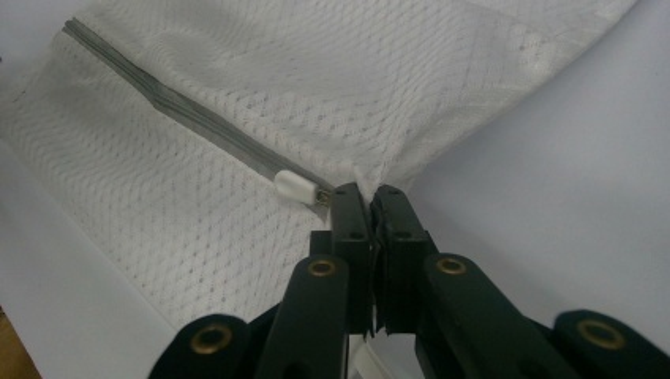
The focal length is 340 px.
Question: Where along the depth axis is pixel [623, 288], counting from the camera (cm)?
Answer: That's 12.6 cm.

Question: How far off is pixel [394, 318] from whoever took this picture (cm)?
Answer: Estimated at 7.6 cm.

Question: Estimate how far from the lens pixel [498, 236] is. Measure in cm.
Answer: Estimated at 14.1 cm.

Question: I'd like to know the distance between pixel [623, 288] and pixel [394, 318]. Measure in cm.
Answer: That's roughly 10.7 cm.

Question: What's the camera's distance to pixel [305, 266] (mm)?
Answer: About 70 mm from the camera.

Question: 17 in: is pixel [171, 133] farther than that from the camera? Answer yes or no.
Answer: no

